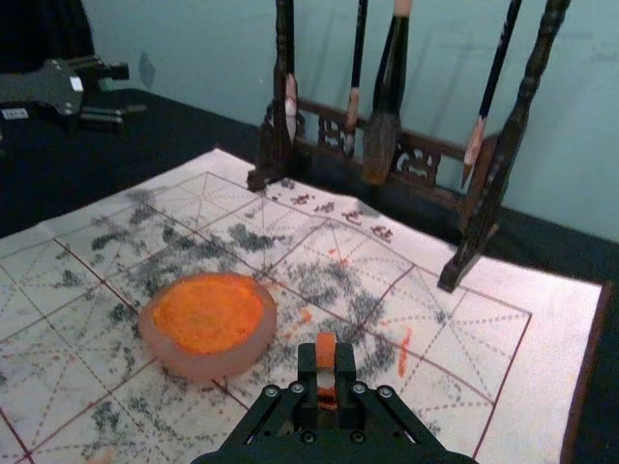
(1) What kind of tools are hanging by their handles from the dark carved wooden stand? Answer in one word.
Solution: Brushes
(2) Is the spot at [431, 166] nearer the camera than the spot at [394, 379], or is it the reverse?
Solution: the spot at [394, 379]
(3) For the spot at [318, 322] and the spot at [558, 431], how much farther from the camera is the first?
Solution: ~71 mm
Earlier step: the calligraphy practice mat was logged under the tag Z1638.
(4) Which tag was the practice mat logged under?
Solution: Tag Z1638
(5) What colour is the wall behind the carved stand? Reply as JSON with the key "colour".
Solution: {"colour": "light blue-green"}
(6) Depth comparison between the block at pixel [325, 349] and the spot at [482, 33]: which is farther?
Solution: the spot at [482, 33]
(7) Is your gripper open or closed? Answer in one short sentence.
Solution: Your gripper looks closed, with its jaws close together around a small object.
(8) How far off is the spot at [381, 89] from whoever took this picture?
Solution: ~315 mm
